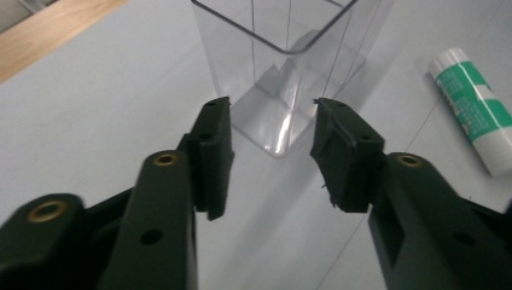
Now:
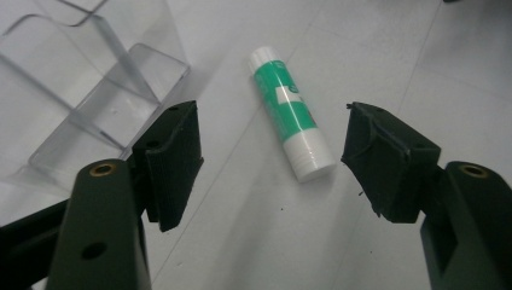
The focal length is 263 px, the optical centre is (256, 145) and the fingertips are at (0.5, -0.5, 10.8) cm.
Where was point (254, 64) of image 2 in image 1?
[444, 63]
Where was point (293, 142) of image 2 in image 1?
[490, 137]
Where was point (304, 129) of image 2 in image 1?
[504, 127]
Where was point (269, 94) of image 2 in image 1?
[465, 91]
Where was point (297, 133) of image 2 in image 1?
[496, 130]
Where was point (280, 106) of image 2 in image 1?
[478, 103]
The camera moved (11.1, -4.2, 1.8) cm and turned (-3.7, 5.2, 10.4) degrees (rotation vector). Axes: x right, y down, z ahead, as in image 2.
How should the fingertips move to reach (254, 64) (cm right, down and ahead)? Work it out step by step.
Match in image 1: (444, 63)
Lens distortion: small
Without the rotation = (444, 63) rotated by (3.7, -5.2, -10.4) degrees = (396, 19)
Shift in x = 396 - 254 = 142 px
Pixels from centre = 396 - 256 = 140 px
Depth = (focal length × move right - pixels from centre × move ahead) / shift = (263 × 11.1 - 140 × 1.8) / 142 = (2919.3 - 252) / 142 = 2667.3 / 142 = 18.8 cm
Right of the camera = (x - centre x) × depth / focal length = (254 - 256) × 18.8 / 263 = -0.1 cm
Down from the camera = (y - centre y) × depth / focal length = (64 - 145) × 18.8 / 263 = -5.8 cm
From the fingertips = (right, down, depth) - fingertips = (-0.1, -5.8, 18.8) - (0.5, -0.5, 10.8) = (-0.6, -5.3, 8.0) cm
If I closed now, would that point be between the fingertips? no
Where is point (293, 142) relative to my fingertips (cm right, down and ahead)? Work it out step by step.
Match in image 1: (490, 137)
Lens distortion: small
Without the rotation = (490, 137) rotated by (3.7, -5.2, -10.4) degrees = (446, 84)
Shift in x = 446 - 293 = 153 px
Pixels from centre = 446 - 256 = 190 px
Depth = (focal length × move right - pixels from centre × move ahead) / shift = (263 × 11.1 - 190 × 1.8) / 153 = (2919.3 - 342) / 153 = 2577.3 / 153 = 16.8 cm
Right of the camera = (x - centre x) × depth / focal length = (293 - 256) × 16.8 / 263 = 2.4 cm
Down from the camera = (y - centre y) × depth / focal length = (142 - 145) × 16.8 / 263 = -0.2 cm
From the fingertips = (right, down, depth) - fingertips = (2.4, -0.2, 16.8) - (0.5, -0.5, 10.8) = (1.9, 0.3, 6.0) cm
If I closed now, would that point be between the fingertips? no
